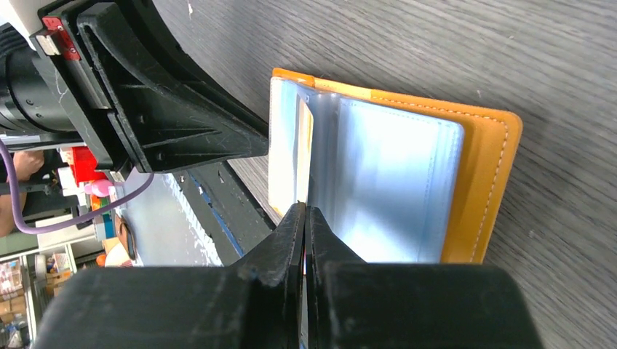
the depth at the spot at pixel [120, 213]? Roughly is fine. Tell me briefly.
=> Somewhere near 766 millimetres.
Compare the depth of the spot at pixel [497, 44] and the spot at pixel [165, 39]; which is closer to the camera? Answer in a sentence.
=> The spot at pixel [497, 44] is nearer the lens.
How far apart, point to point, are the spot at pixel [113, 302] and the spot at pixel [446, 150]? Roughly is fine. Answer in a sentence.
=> I get 119 millimetres.
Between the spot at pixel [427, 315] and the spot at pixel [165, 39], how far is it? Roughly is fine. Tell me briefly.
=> Just about 211 millimetres.
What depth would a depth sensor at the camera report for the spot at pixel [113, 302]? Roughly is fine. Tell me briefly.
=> Looks like 31 millimetres.
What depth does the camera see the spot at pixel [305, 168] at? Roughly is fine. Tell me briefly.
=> Around 169 millimetres.
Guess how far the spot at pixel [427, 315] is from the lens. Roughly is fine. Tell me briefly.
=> 31 millimetres from the camera.
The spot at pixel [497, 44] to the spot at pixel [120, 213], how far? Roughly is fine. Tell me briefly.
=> Approximately 854 millimetres.
